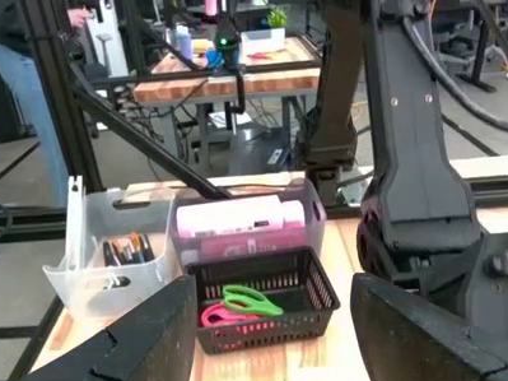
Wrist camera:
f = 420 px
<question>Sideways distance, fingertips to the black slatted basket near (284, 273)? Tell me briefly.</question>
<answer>Just about 3.9 centimetres to the right.</answer>
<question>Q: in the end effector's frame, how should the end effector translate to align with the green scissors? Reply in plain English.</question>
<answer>Needs 1.1 centimetres to the left and 19.2 centimetres down to point at the green scissors.</answer>
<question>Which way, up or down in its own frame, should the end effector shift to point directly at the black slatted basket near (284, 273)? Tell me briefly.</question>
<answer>Shift down.</answer>
